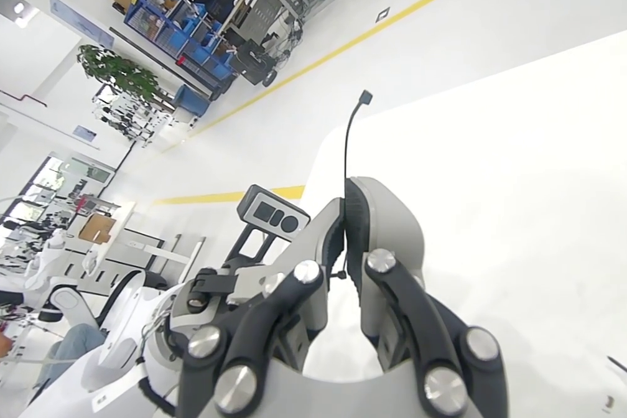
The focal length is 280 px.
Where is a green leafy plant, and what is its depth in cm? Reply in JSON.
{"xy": [101, 65], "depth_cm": 446.0}
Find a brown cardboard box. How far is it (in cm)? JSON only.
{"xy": [96, 229], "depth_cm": 234.1}
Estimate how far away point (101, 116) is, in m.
5.234
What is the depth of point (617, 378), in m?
0.209
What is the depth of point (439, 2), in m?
1.958
